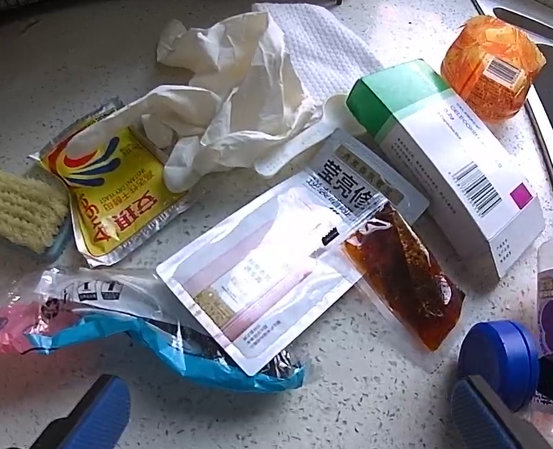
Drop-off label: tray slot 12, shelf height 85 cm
> Tell me how far it is between the scrubbing brush at column 10, row 207 and the white-and-green medicine box at column 450, row 163. No need to be exact.
Approximately 224 millimeters.
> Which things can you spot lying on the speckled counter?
Sachets, a carton, crumpled tissue, a brush, a plastic wrapper, a white spoon, a blue cap and an orange-wrapped round item.
> Tell me how far into the scene the white pouch at column 282, row 260 sits, measured from the camera. No need to be exact.
Approximately 162 millimeters.
> What depth does the camera see the pink-and-blue wrapper at column 107, row 328 at? No need to be exact.
Approximately 138 millimeters.
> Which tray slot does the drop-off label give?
The label gives tray slot 12.
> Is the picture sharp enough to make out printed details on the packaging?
Mostly, though some small print is unclear.
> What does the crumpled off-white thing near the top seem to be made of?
It looks like thin paper, such as a tissue or napkin.
